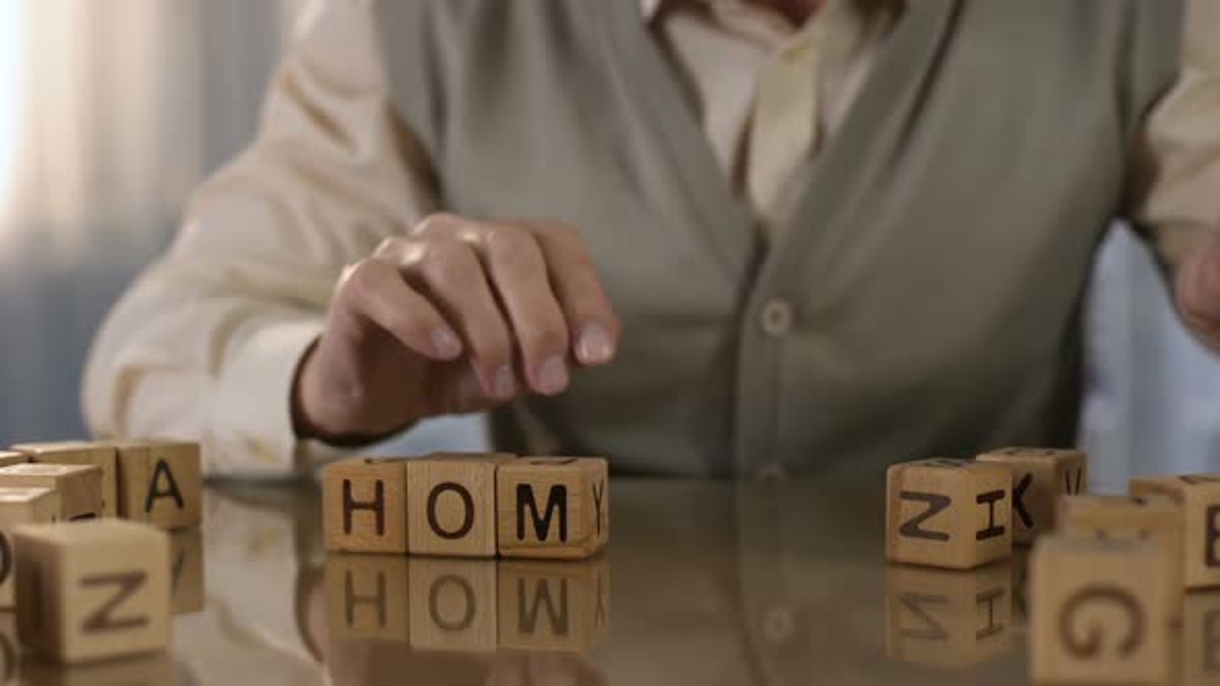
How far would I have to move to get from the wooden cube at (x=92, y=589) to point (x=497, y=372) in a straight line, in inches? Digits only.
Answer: 9.0
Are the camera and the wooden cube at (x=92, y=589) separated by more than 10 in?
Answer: yes
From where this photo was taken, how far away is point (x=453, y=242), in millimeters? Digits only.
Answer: 860
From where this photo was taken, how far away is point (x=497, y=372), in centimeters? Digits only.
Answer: 82.9
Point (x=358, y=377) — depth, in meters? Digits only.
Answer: 0.939
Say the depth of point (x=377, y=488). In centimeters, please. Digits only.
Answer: 77.8
